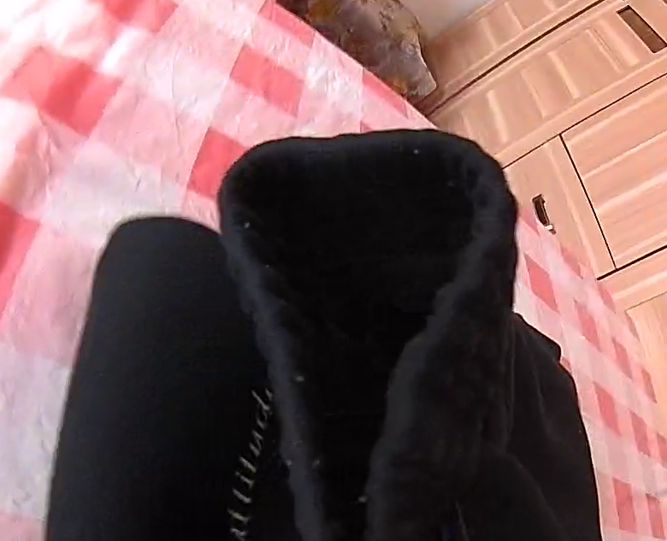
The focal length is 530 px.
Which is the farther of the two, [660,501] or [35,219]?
[660,501]

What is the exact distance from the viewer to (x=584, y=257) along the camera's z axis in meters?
0.928

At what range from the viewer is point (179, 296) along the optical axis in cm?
18.3

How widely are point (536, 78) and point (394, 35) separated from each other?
0.398 metres

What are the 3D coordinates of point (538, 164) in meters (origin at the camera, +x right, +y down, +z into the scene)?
(0.452, -0.257, 1.124)

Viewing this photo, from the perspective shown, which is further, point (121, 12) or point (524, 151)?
point (524, 151)

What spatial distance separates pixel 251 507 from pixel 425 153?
12.9 cm

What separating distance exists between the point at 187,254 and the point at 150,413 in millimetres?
59

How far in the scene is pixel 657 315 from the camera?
0.761 metres

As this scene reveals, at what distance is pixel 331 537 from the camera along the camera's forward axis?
85 mm

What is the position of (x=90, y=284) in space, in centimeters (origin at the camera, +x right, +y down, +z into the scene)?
(-10.1, 0.1, 20.4)

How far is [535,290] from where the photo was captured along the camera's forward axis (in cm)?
51.0

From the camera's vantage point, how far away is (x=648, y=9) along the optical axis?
103.9 cm

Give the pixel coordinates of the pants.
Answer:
(368, 304)

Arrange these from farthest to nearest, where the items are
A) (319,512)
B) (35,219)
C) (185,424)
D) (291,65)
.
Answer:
(291,65) > (35,219) > (185,424) > (319,512)

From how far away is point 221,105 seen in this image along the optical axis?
0.317m

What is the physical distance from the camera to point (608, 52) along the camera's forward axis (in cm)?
109.0

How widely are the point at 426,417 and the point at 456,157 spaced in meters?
0.060
